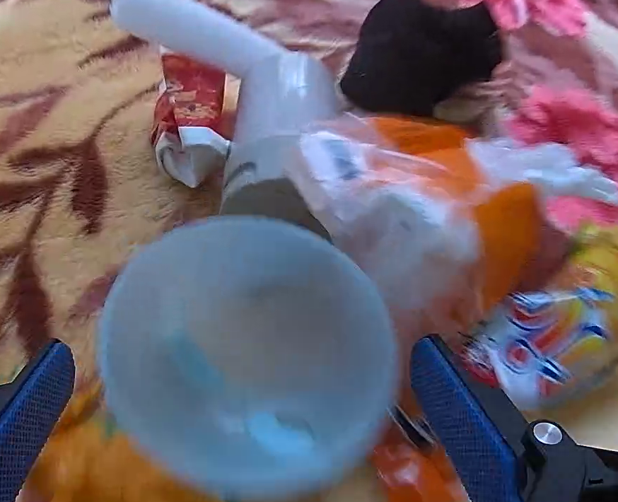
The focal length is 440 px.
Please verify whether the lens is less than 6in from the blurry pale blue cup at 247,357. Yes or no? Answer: yes
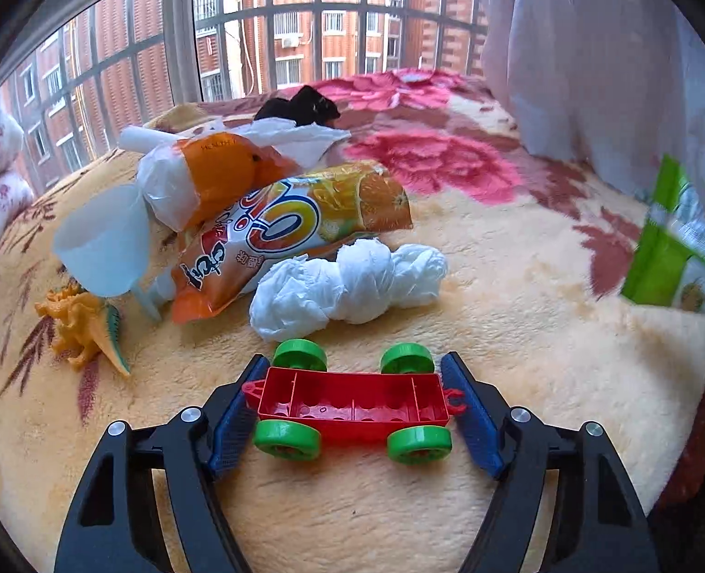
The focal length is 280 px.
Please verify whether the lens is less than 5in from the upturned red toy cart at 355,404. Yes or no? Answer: yes
